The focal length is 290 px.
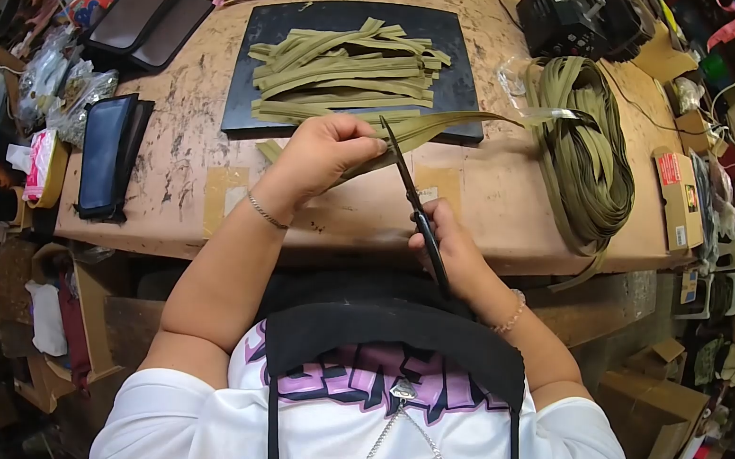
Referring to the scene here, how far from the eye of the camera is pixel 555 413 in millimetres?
196

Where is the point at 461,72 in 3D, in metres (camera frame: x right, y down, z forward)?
(0.162, -0.267, 0.428)

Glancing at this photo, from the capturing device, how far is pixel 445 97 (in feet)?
1.38

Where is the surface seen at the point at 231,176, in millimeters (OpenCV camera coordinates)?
(-206, -82, 404)

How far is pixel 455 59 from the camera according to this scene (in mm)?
430

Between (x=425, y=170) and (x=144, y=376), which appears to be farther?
(x=425, y=170)

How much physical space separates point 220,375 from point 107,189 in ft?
1.29

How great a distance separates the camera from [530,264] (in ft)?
1.44

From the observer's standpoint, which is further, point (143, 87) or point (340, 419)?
point (143, 87)

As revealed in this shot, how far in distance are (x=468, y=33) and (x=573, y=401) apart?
63.5 centimetres

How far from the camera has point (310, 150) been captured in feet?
0.83

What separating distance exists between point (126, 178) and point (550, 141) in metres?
0.74

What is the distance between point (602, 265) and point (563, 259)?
0.434 feet

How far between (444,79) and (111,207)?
60.1 cm

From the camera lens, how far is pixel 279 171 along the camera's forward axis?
0.828 ft

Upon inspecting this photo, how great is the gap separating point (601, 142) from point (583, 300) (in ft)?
1.71

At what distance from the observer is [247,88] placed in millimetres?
394

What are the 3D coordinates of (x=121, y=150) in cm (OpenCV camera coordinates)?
(-43.3, -14.5, 36.3)

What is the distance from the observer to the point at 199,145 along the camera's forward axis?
1.325 feet

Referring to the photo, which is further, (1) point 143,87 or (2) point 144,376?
(1) point 143,87

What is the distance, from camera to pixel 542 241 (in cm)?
42.9
